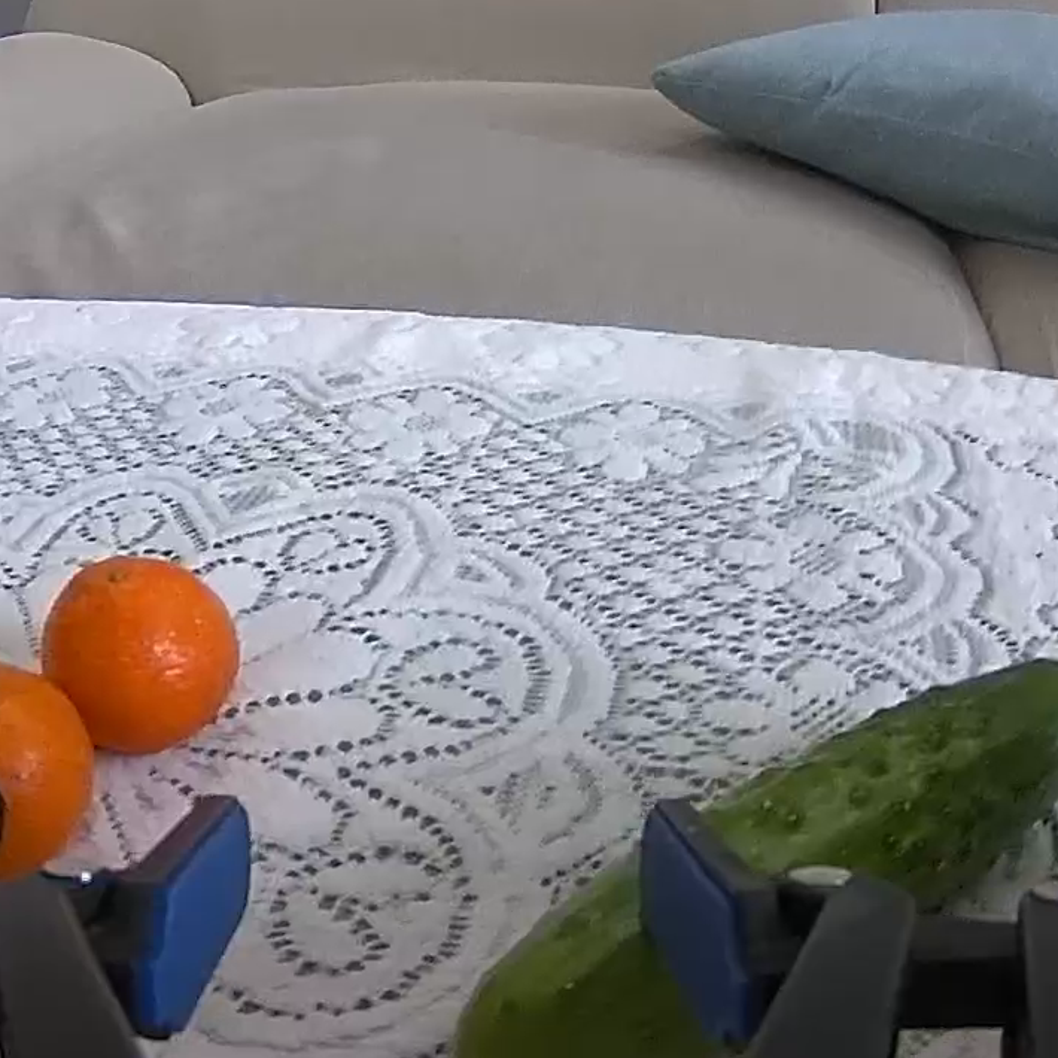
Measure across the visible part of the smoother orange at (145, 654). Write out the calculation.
Physical size ≈ 4.4 cm
Edges: (85, 569), (199, 729)
Size in pixels = √((199 − 85)² + (729 − 569)²) = 196 px
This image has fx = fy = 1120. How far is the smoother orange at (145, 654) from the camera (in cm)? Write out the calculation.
Depth = focal length × physical size ÷ size in pixels = 1120 × 4.4 ÷ 196 = 25.1 cm
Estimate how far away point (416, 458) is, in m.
0.368
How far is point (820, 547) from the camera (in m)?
0.316
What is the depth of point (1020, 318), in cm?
53.8
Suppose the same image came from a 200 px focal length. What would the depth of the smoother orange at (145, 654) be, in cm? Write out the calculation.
Depth = focal length × physical size ÷ size in pixels = 200 × 4.4 ÷ 196 = 4.5 cm
